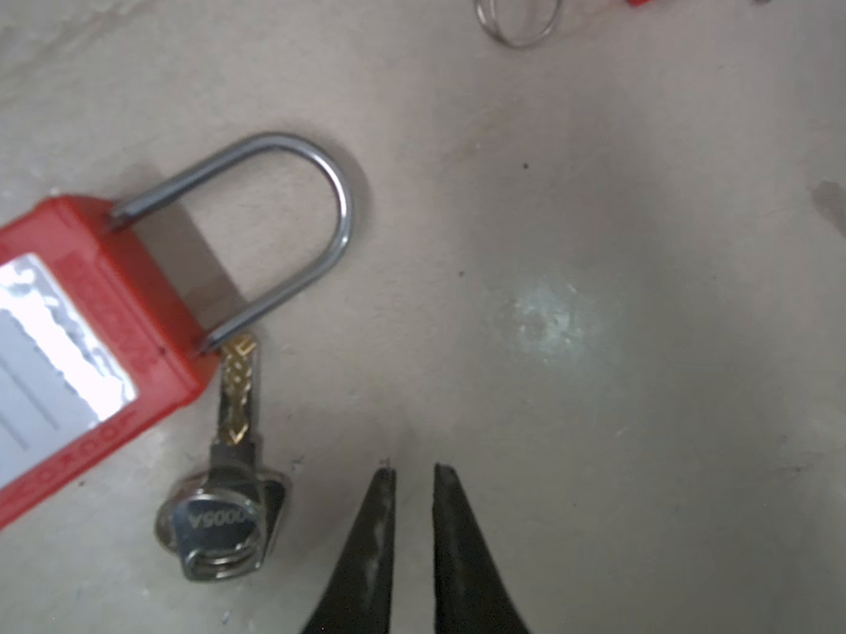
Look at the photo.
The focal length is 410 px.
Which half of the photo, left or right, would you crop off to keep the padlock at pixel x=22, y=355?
Right
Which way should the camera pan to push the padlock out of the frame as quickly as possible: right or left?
Right
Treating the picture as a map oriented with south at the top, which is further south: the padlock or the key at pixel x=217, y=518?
The padlock
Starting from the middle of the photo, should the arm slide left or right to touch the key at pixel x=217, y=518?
Left
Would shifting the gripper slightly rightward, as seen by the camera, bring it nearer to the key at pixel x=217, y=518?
No
